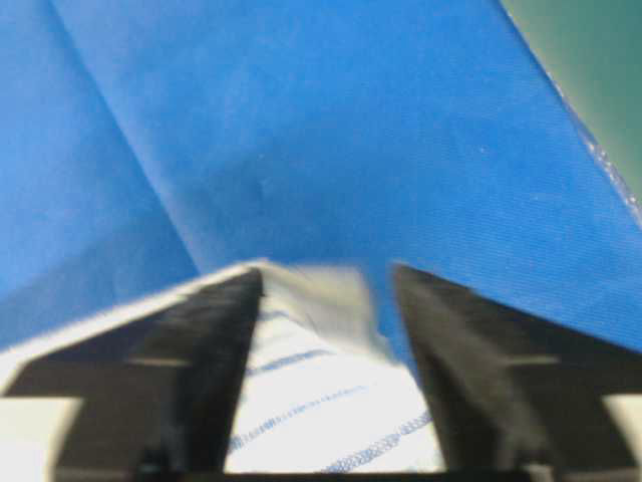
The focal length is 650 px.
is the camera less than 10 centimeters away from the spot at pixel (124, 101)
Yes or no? no
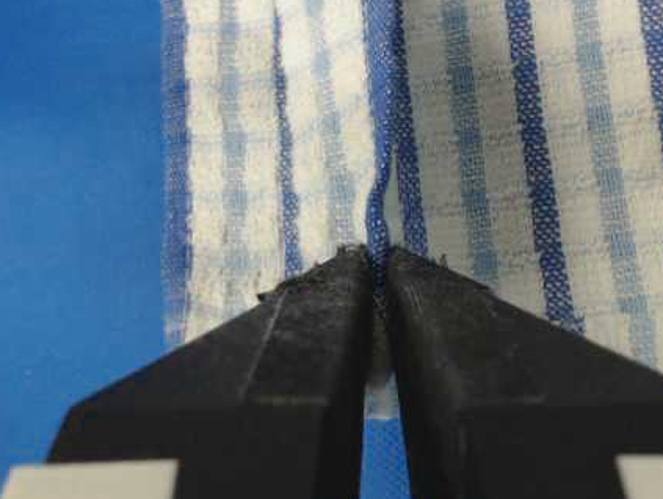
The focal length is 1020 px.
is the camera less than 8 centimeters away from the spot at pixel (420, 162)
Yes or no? no
